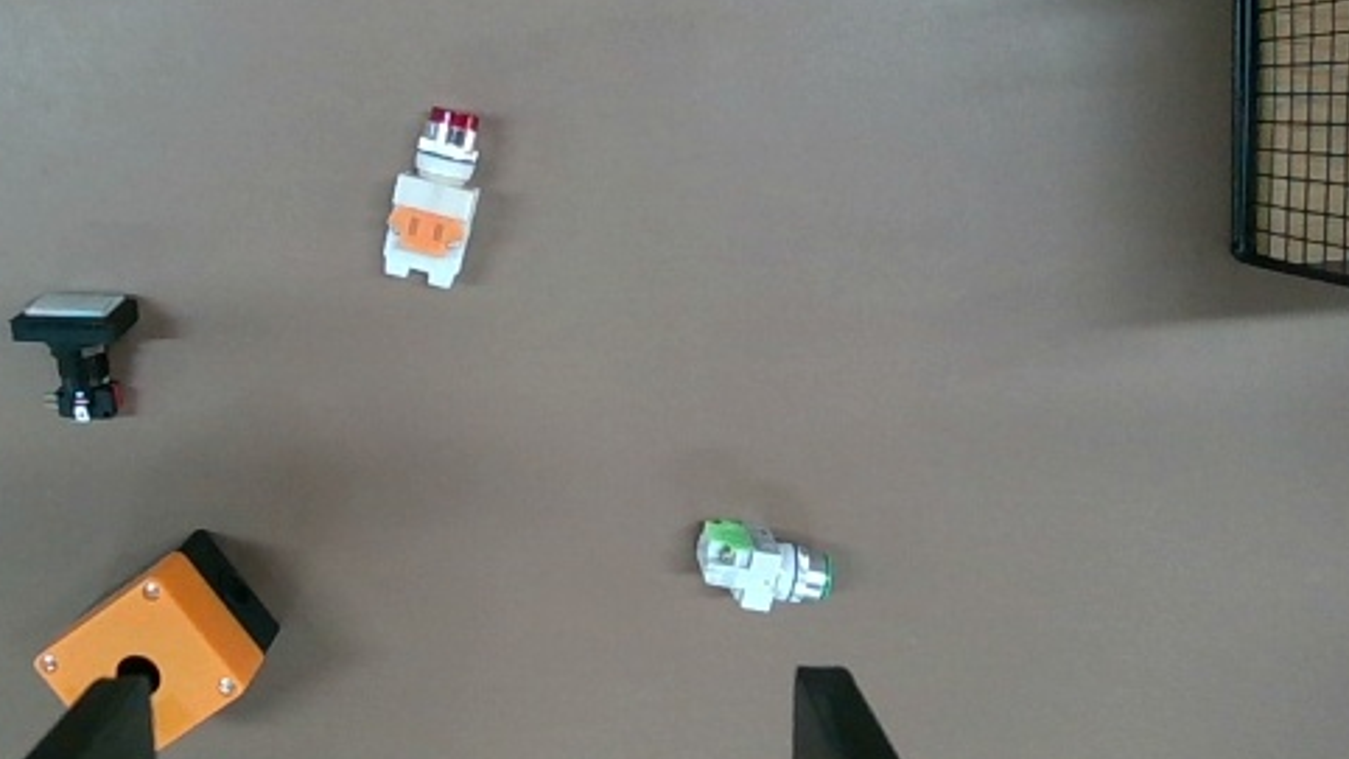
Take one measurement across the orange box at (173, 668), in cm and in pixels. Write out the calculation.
Real size ~ 7.5 cm
Edges: (115, 592), (210, 716)
Size in the image = sqrt((210 - 115)**2 + (716 - 592)**2) = 156 px
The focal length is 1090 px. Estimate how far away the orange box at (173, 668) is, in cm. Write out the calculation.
Distance = focal length * real size / size in the image = 1090 * 7.5 / 156 = 52.4 cm
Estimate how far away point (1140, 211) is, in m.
0.52
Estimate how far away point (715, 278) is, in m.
0.53
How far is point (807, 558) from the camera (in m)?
0.53
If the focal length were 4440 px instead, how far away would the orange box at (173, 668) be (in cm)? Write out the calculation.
Distance = focal length * real size / size in the image = 4440 * 7.5 / 156 = 213.5 cm
